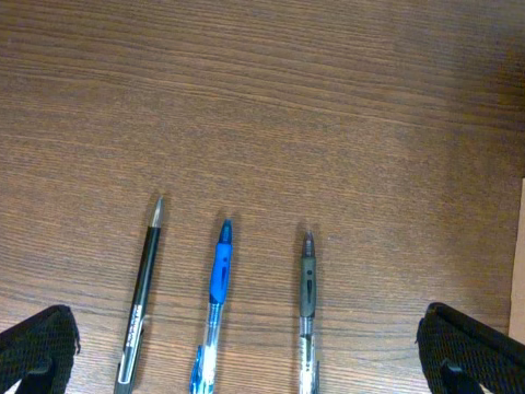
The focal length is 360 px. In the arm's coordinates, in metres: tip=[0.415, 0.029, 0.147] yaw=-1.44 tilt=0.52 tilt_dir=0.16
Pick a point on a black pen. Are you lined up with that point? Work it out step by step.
Black pen: pixel (135, 328)
Where the gripper would land: (255, 258)
Error right in the picture ≈ -0.081 m
Error up in the picture ≈ -0.047 m
Picture right, in the arm's axes = (cos(yaw), sin(yaw)) = (cos(-1.44), sin(-1.44)) = (0.130, -0.991)
Picture up, in the arm's axes = (-sin(yaw), cos(yaw)) = (0.991, 0.130)
Move = error right * picture right + error up * picture up = -0.081 * (0.130, -0.991) + (-0.047) * (0.991, 0.130) = (-0.057, 0.074) m
New position = tip + move = (0.415, 0.029) + (-0.057, 0.074) = (0.358, 0.103) m
Distance to move = sqrt((-0.057)^2 + 0.074^2) = 0.093 m
Lined up (within 0.02 m)? 0.093 >= 0.02, so no
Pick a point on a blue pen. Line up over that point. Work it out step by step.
Blue pen: pixel (205, 362)
Where the gripper would land: (255, 258)
Error right in the picture ≈ -0.033 m
Error up in the picture ≈ -0.070 m
Picture right, in the arm's axes = (cos(yaw), sin(yaw)) = (cos(-1.44), sin(-1.44)) = (0.130, -0.991)
Picture up, in the arm's axes = (-sin(yaw), cos(yaw)) = (0.991, 0.130)
Move = error right * picture right + error up * picture up = -0.033 * (0.130, -0.991) + (-0.070) * (0.991, 0.130) = (-0.074, 0.024) m
New position = tip + move = (0.415, 0.029) + (-0.074, 0.024) = (0.341, 0.053) m
Distance to move = sqrt((-0.074)^2 + 0.024^2) = 0.078 m
Lined up before moving (within 0.02 m)? 0.078 >= 0.02, so no
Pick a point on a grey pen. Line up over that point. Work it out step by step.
Grey pen: pixel (307, 284)
Where the gripper would land: (255, 258)
Error right in the picture ≈ 0.036 m
Error up in the picture ≈ -0.016 m
Picture right, in the arm's axes = (cos(yaw), sin(yaw)) = (cos(-1.44), sin(-1.44)) = (0.130, -0.991)
Picture up, in the arm's axes = (-sin(yaw), cos(yaw)) = (0.991, 0.130)
Move = error right * picture right + error up * picture up = 0.036 * (0.130, -0.991) + (-0.016) * (0.991, 0.130) = (-0.011, -0.038) m
New position = tip + move = (0.415, 0.029) + (-0.011, -0.038) = (0.404, -0.009) m
Distance to move = sqrt((-0.011)^2 + (-0.038)^2) = 0.040 m
Lined up before moving (within 0.02 m)? 0.040 >= 0.02, so no
